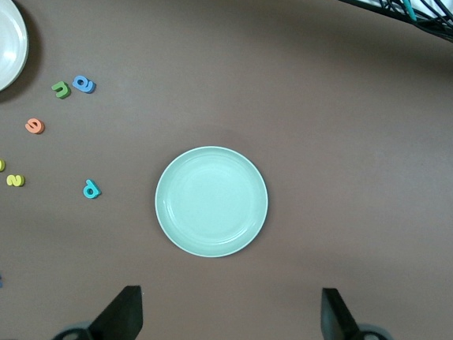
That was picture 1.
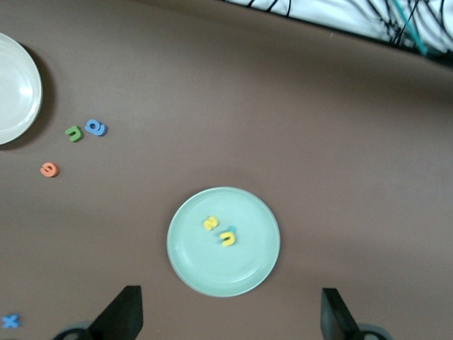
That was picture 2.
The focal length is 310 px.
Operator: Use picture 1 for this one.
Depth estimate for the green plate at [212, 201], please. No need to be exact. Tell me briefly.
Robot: I'd estimate 560 millimeters.
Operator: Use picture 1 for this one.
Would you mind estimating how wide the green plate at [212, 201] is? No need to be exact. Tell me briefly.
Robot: Close to 200 millimeters.
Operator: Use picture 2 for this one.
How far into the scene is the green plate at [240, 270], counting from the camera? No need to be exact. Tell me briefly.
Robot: 565 millimeters or so.
